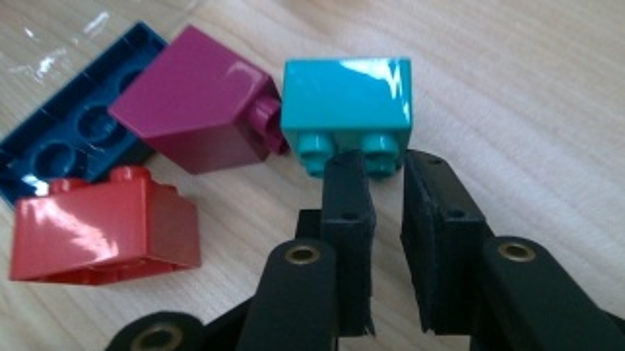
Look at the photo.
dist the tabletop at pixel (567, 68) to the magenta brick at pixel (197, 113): 11.4 centimeters
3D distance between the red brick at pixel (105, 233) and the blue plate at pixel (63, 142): 4.6 centimeters
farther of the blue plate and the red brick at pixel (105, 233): The blue plate
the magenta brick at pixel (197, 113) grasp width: 4.1 centimeters
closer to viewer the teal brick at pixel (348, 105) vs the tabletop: The teal brick
